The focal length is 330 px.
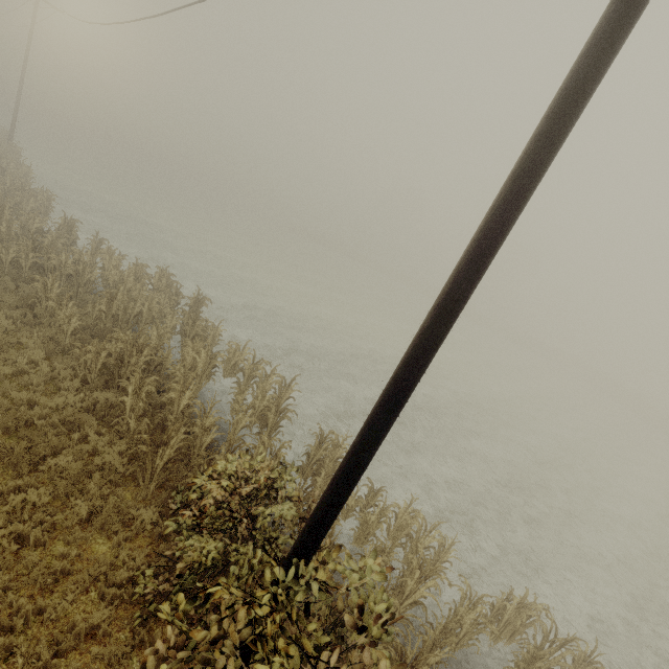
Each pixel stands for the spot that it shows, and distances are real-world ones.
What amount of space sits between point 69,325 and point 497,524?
1551 centimetres

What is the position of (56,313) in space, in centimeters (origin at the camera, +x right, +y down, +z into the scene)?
(-823, -64, 992)

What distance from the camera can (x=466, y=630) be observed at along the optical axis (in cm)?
699

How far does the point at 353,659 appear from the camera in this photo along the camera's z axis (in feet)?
10.2

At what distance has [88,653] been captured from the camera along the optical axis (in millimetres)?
4938

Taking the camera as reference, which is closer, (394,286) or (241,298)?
(241,298)

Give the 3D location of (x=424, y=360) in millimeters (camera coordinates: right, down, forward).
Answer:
(813, 230, 3008)

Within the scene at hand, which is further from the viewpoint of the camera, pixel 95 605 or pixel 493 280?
pixel 493 280

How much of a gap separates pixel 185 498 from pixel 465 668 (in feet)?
22.5

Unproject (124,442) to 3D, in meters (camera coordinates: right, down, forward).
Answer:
(-4.77, 2.46, 7.61)

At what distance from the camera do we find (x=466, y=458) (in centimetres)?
1505

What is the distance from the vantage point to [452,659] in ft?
23.2

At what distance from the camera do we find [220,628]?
408cm

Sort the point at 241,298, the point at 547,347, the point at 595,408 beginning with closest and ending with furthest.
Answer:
the point at 241,298, the point at 595,408, the point at 547,347

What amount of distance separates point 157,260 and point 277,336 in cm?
995

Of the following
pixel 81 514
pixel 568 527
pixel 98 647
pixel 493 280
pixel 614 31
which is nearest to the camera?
pixel 614 31

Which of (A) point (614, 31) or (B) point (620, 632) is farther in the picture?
(B) point (620, 632)

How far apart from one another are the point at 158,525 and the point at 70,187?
33.5m

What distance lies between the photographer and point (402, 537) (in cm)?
871
